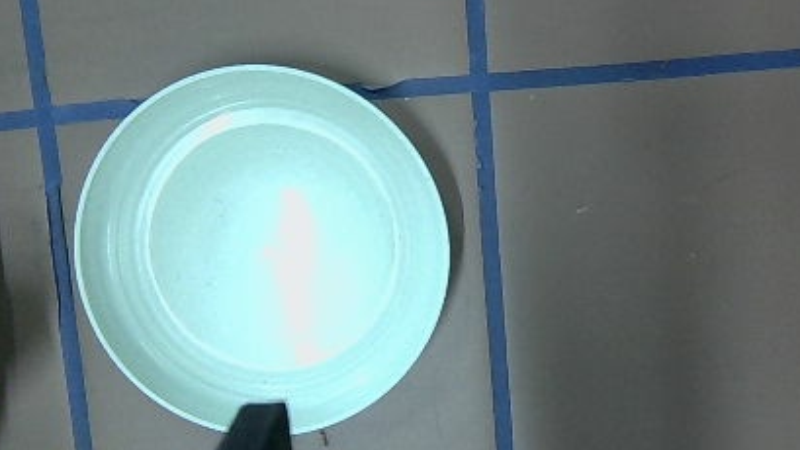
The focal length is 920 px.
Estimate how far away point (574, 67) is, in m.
0.493
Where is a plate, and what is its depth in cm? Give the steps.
Pixel: (263, 231)
Opposite edges: (74, 243), (448, 252)
Span in the image = √((448 − 74)² + (252 − 243)²) = 374 px
Actual span ≈ 19.7 cm
Depth = focal length × actual span / span in the image = 920 × 19.7 / 374 = 48.5 cm
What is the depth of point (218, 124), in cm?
48.9
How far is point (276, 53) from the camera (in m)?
0.493
